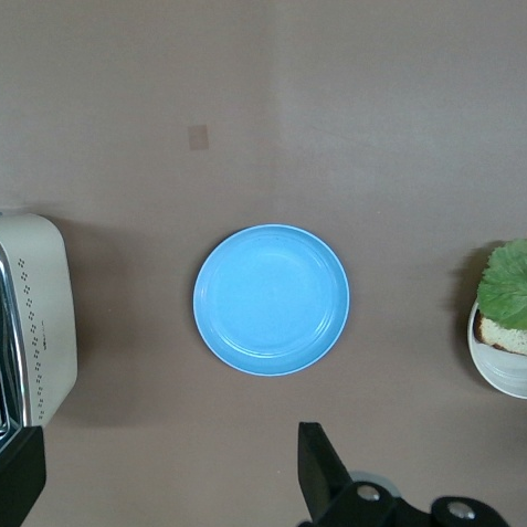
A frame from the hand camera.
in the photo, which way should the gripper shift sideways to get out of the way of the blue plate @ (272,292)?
left
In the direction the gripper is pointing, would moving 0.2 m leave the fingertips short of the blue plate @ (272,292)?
yes
